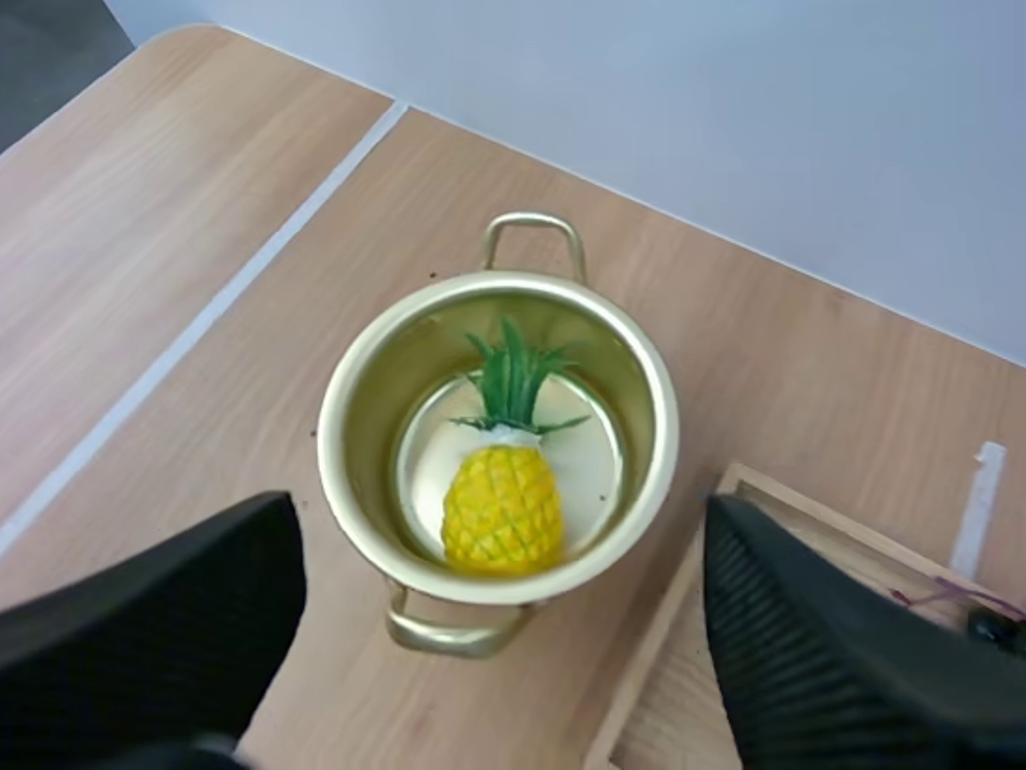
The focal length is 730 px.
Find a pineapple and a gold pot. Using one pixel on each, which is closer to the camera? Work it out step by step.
Pineapple: pixel (501, 509), depth ~ 32.6 cm
Gold pot: pixel (385, 462), depth ~ 38.2 cm
Comparison: 32.6 < 38.2
Closer: pineapple
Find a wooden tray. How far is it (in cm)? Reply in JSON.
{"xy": [664, 722], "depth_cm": 33.0}
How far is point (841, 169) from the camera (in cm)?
38.7
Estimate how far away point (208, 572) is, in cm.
9.0
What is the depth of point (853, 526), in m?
0.361
